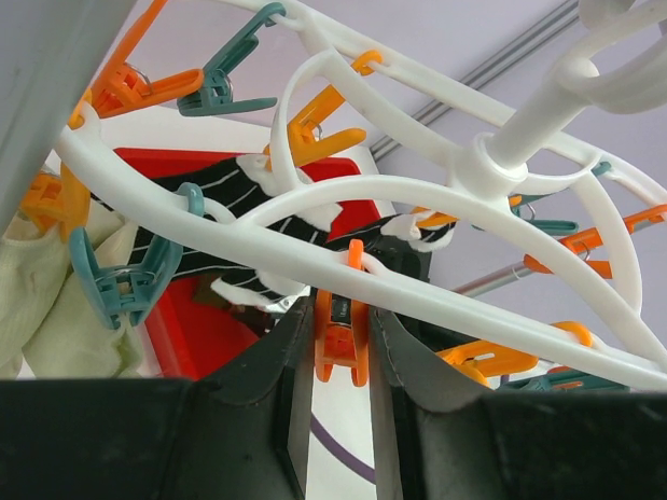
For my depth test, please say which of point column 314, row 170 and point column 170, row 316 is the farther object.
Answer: point column 314, row 170
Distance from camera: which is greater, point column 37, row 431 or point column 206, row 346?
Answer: point column 206, row 346
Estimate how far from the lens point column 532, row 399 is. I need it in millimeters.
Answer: 33 millimeters
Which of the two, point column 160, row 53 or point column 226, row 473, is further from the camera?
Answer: point column 160, row 53
